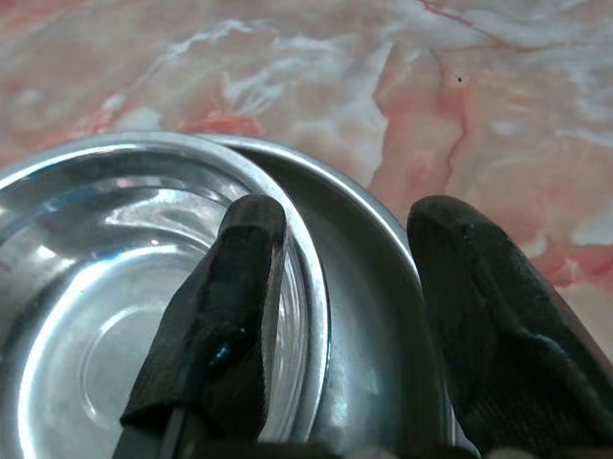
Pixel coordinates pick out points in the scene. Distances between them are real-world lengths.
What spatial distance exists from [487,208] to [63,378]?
0.18 meters

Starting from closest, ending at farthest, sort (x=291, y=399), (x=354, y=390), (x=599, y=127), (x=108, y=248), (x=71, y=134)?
(x=291, y=399) < (x=354, y=390) < (x=108, y=248) < (x=599, y=127) < (x=71, y=134)

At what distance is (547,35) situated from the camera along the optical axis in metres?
0.23

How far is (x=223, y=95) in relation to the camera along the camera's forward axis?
9.15 inches

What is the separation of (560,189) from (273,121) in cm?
14.2

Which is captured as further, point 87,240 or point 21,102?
point 21,102

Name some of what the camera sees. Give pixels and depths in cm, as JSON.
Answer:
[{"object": "bowl", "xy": [139, 316], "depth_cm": 14.9}]

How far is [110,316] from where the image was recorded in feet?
0.49

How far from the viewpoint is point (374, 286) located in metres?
0.14

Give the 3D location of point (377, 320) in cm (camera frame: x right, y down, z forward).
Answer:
(2.4, 3.1, 13.4)

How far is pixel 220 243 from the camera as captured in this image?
75 millimetres

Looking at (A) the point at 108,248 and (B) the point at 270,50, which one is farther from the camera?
(B) the point at 270,50

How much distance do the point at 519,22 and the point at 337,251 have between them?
0.21m

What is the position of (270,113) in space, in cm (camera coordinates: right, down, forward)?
(-2.0, -6.5, 21.8)

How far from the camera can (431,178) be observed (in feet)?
0.60

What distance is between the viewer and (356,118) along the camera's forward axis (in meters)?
0.21

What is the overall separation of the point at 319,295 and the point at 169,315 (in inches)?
1.92

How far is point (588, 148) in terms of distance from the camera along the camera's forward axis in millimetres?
183
